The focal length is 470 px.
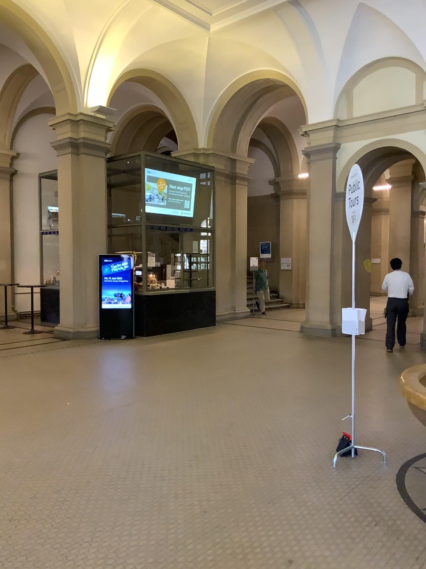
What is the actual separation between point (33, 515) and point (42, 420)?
1807 millimetres

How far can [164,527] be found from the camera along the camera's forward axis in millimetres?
2934

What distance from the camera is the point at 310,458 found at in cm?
391

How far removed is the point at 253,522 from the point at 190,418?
77.7 inches

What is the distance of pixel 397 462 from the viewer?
152 inches

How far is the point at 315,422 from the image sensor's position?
4.72m

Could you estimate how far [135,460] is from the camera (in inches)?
153

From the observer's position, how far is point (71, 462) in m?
3.83

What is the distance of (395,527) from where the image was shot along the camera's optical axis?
2.94 metres

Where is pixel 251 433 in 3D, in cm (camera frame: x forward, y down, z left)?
(447, 146, -37)

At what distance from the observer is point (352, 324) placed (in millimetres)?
3924

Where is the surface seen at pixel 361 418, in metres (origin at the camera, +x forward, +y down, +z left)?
(4.90, 1.45, -1.55)

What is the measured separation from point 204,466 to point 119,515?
89 centimetres

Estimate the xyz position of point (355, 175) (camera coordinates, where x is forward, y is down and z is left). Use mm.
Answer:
(3975, -863, -1203)

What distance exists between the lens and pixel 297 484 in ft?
11.4
